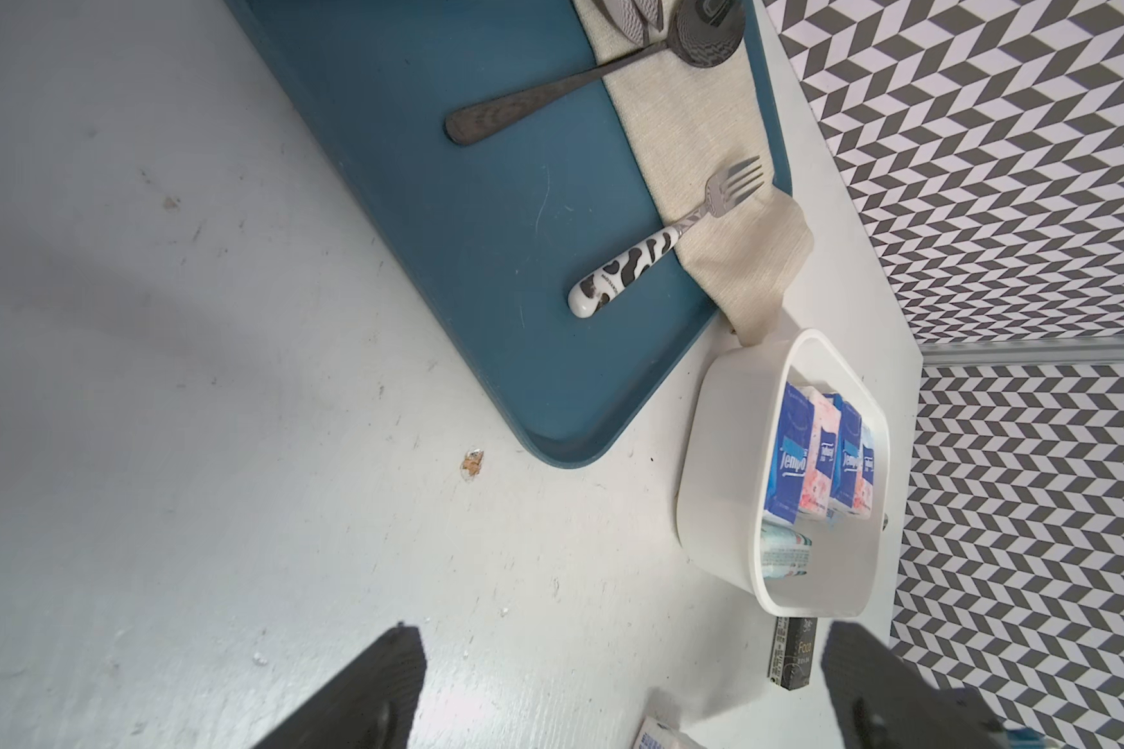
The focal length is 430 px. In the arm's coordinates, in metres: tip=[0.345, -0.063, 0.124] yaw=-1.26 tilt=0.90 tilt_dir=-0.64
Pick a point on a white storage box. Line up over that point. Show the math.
White storage box: pixel (722, 490)
Going straight down, the gripper lands at: (402, 524)
Offset right in the image ≈ 0.162 m
Offset up in the image ≈ -0.006 m (measured parallel to the ground, though from here the point appears above the landing spot)
Image right, in the arm's axes = (cos(yaw), sin(yaw)) = (cos(-1.26), sin(-1.26)) = (0.306, -0.952)
Image up, in the arm's axes = (-sin(yaw), cos(yaw)) = (0.952, 0.306)
Move = offset right × image right + offset up × image up = 0.162 × (0.306, -0.952) + (-0.006) × (0.952, 0.306) = (0.044, -0.156) m
New position = tip + move = (0.345, -0.063) + (0.044, -0.156) = (0.389, -0.219) m
Distance to move = √(0.044² + (-0.156)²) = 0.162 m
Lined up before the move (within 0.02 m)? 0.162 ≥ 0.02, so no
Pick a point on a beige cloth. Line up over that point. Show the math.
Beige cloth: pixel (688, 111)
Going straight down, the gripper lands at: (402, 524)
Offset right in the image ≈ 0.159 m
Offset up in the image ≈ 0.208 m
Image right, in the arm's axes = (cos(yaw), sin(yaw)) = (cos(-1.26), sin(-1.26)) = (0.306, -0.952)
Image up, in the arm's axes = (-sin(yaw), cos(yaw)) = (0.952, 0.306)
Move = offset right × image right + offset up × image up = 0.159 × (0.306, -0.952) + 0.208 × (0.952, 0.306) = (0.247, -0.088) m
New position = tip + move = (0.345, -0.063) + (0.247, -0.088) = (0.592, -0.151) m
Distance to move = √(0.247² + (-0.088)²) = 0.262 m
Lined up before the move (within 0.02 m)? 0.262 ≥ 0.02, so no
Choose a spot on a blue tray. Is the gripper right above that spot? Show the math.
Blue tray: pixel (500, 217)
Going straight down, the gripper lands at: (402, 524)
Offset right in the image ≈ 0.039 m
Offset up in the image ≈ 0.120 m
Image right, in the arm's axes = (cos(yaw), sin(yaw)) = (cos(-1.26), sin(-1.26)) = (0.306, -0.952)
Image up, in the arm's axes = (-sin(yaw), cos(yaw)) = (0.952, 0.306)
Move = offset right × image right + offset up × image up = 0.039 × (0.306, -0.952) + 0.120 × (0.952, 0.306) = (0.126, 0.000) m
New position = tip + move = (0.345, -0.063) + (0.126, 0.000) = (0.471, -0.063) m
Distance to move = √(0.126² + 0.000²) = 0.126 m
Lined up (within 0.02 m)? 0.126 ≥ 0.02, so no
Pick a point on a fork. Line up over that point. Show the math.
Fork: pixel (731, 185)
Going straight down, the gripper lands at: (402, 524)
Offset right in the image ≈ 0.203 m
Offset up in the image ≈ 0.177 m
Image right, in the arm's axes = (cos(yaw), sin(yaw)) = (cos(-1.26), sin(-1.26)) = (0.306, -0.952)
Image up, in the arm's axes = (-sin(yaw), cos(yaw)) = (0.952, 0.306)
Move = offset right × image right + offset up × image up = 0.203 × (0.306, -0.952) + 0.177 × (0.952, 0.306) = (0.231, -0.139) m
New position = tip + move = (0.345, -0.063) + (0.231, -0.139) = (0.576, -0.202) m
Distance to move = √(0.231² + (-0.139)²) = 0.270 m
Lined up before the move (within 0.02 m)? 0.270 ≥ 0.02, so no
